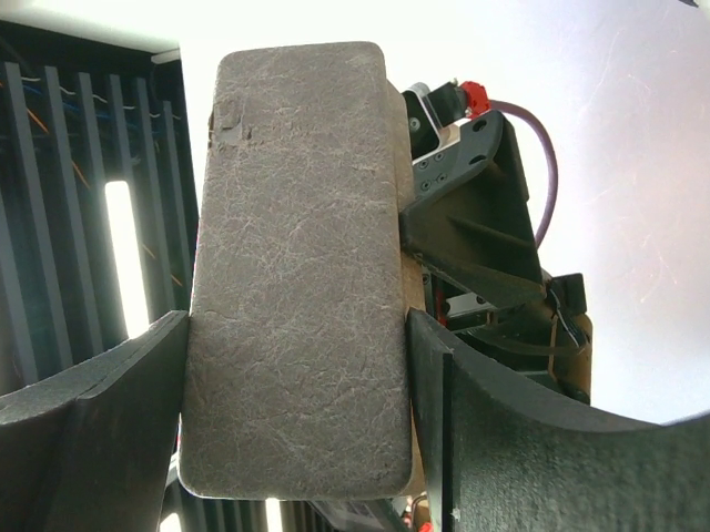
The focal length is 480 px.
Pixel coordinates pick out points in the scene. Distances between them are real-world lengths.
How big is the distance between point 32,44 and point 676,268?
1.864 m

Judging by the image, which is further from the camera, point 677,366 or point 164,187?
point 164,187

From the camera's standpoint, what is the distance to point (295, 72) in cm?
16.4

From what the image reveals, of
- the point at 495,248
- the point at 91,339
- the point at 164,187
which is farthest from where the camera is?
the point at 164,187

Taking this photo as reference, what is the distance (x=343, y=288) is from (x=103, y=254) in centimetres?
205.1

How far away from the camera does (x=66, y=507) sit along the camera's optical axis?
70mm

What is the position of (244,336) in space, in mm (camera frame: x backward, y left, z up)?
(-134, 32, -20)

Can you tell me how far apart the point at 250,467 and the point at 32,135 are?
1.900 meters

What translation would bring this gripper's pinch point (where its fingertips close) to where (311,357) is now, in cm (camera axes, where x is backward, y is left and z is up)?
(1.6, -0.5, -0.7)

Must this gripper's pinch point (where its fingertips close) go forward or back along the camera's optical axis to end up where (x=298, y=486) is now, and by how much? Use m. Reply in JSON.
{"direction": "back", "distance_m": 0.025}

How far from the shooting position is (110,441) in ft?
0.281

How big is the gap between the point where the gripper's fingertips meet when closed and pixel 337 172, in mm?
50

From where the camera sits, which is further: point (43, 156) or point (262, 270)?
point (43, 156)

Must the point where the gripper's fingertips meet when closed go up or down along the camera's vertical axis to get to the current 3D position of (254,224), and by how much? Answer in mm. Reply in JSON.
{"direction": "up", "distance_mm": 32}

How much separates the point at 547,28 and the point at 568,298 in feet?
1.683

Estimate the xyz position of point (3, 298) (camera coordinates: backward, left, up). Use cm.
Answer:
(-153.3, 120.3, -11.3)

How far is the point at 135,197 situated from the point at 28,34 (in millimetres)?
702

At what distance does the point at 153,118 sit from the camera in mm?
1956

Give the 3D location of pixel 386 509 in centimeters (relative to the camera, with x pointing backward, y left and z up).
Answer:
(-87.1, -5.6, -44.2)

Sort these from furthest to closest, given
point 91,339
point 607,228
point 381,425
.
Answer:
point 91,339
point 607,228
point 381,425

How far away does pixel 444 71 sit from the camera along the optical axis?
0.749 metres

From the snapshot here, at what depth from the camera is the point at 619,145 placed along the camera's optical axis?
0.679m

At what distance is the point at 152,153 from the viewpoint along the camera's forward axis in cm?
195.5

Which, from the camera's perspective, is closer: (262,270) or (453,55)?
(262,270)

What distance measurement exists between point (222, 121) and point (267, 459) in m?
0.109

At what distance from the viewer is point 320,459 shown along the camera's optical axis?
0.407ft

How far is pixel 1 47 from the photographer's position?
1.418m
